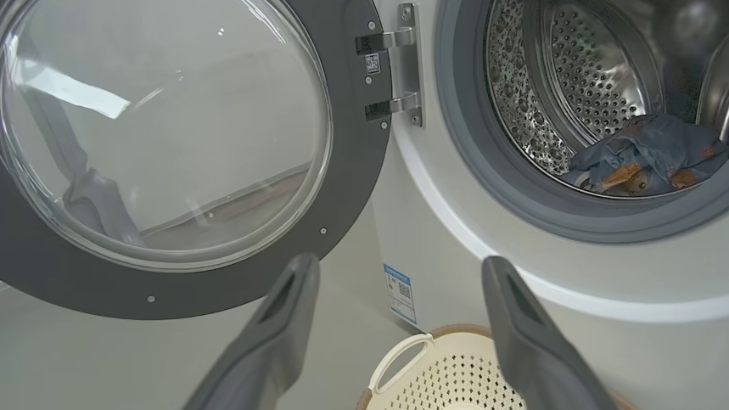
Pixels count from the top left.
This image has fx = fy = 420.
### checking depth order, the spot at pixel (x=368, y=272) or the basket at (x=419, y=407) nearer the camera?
The basket at (x=419, y=407).

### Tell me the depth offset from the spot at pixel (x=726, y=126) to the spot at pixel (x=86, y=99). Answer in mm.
-167 mm.

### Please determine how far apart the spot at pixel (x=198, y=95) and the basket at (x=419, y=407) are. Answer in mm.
455 mm.

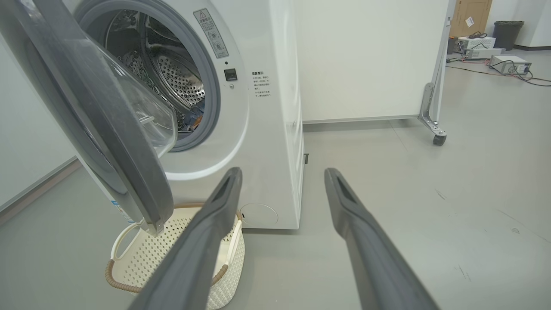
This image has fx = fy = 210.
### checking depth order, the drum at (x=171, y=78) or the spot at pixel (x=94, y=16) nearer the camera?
The spot at pixel (x=94, y=16).

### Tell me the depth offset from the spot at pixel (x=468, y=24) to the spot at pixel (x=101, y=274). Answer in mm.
-1514 mm.

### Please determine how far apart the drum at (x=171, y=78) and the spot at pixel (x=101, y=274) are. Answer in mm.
645 mm.

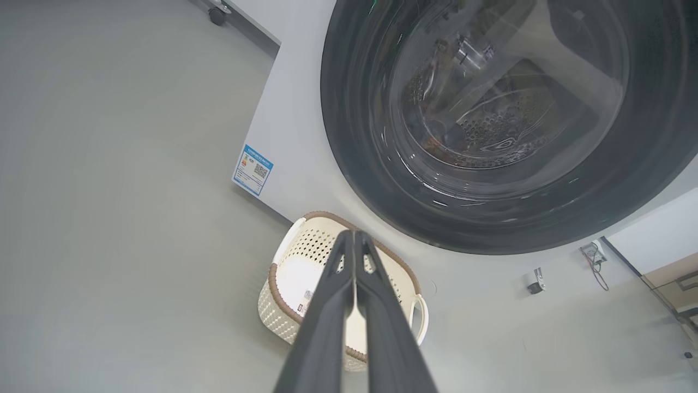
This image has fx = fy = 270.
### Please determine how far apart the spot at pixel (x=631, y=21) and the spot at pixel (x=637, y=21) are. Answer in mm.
5 mm.

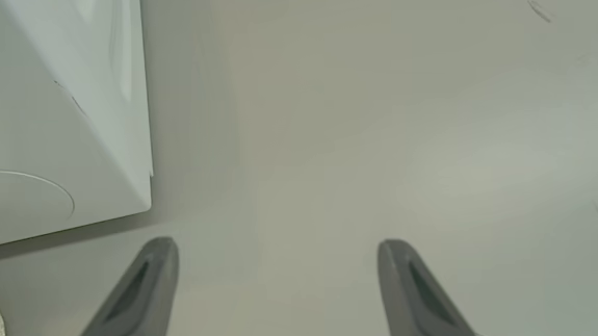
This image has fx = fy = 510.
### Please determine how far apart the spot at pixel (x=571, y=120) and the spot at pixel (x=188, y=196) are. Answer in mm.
373 mm.

